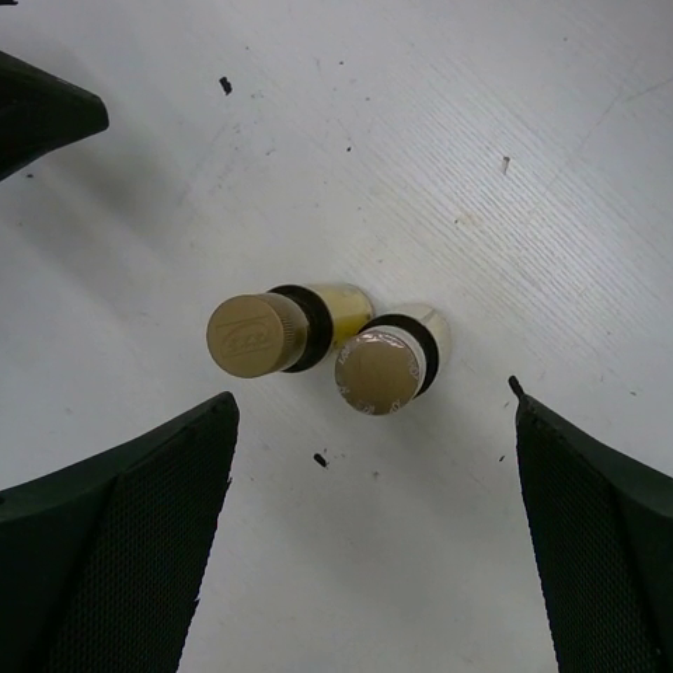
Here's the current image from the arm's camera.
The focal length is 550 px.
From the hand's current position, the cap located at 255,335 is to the left.
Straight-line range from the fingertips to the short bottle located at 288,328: 2 inches.
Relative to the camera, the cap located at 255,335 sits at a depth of 7 inches.
